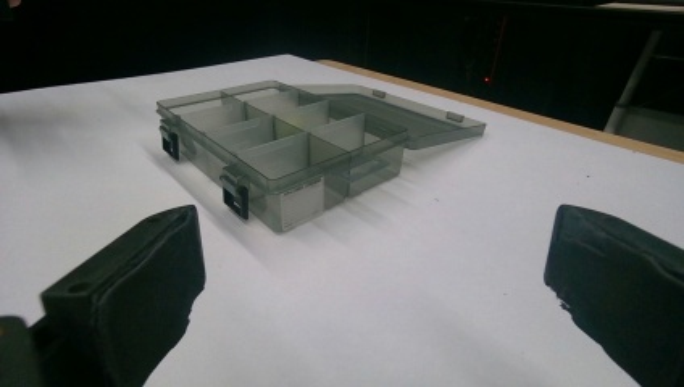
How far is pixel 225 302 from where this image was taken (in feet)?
0.592

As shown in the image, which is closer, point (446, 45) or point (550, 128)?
point (550, 128)

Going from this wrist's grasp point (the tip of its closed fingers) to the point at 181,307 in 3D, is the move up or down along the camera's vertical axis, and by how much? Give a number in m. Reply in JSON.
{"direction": "down", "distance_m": 0.018}

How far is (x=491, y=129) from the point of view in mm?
394

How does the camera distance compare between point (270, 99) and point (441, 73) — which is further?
point (441, 73)

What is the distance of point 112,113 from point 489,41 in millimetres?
1864

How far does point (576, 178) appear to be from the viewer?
304 mm

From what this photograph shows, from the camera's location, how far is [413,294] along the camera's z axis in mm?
189

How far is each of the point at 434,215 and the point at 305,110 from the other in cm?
15.2

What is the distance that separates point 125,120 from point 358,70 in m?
0.432

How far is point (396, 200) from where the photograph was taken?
0.267 metres

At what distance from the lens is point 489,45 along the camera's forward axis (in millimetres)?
1809

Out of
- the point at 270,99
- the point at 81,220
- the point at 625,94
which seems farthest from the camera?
the point at 625,94

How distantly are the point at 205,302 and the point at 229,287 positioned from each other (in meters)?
0.014

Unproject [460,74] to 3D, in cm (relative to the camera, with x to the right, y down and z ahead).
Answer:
(55.8, -55.5, 163.9)

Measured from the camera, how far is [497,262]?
0.212 meters

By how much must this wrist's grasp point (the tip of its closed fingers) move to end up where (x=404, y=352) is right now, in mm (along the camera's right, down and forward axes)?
(20, 66, 47)

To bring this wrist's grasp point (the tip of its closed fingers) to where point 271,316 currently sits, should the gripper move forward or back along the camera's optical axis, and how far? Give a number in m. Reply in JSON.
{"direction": "forward", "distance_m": 0.062}

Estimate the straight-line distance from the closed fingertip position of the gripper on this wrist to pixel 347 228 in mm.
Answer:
125

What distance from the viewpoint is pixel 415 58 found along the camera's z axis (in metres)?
1.627

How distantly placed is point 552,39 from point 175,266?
1.839 metres

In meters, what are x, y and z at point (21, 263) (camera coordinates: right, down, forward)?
(-0.185, 0.041, 0.202)

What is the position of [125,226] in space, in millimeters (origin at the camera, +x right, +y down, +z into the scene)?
(-143, 22, 231)

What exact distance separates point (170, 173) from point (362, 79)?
14.46 inches

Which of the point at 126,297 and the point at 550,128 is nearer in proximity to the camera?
the point at 126,297

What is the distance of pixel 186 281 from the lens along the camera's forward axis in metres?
0.078

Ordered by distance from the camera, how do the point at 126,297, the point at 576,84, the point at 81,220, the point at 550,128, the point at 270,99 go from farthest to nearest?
1. the point at 576,84
2. the point at 550,128
3. the point at 270,99
4. the point at 81,220
5. the point at 126,297
